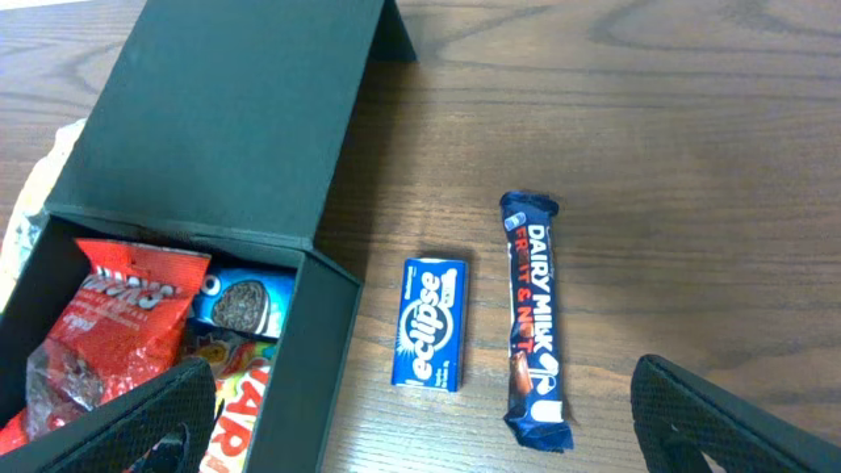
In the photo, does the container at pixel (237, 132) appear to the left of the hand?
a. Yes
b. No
a
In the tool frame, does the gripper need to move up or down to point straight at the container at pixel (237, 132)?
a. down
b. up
b
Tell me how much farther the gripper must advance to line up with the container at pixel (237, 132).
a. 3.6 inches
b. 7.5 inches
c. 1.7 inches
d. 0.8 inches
b
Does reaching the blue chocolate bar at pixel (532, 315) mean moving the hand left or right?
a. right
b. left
a
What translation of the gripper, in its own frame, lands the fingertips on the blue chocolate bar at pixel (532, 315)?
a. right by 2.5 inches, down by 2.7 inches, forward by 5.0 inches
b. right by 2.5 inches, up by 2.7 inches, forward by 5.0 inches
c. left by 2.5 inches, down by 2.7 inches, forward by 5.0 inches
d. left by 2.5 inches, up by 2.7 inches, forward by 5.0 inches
a
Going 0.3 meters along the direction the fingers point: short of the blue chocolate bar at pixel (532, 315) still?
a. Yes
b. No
b
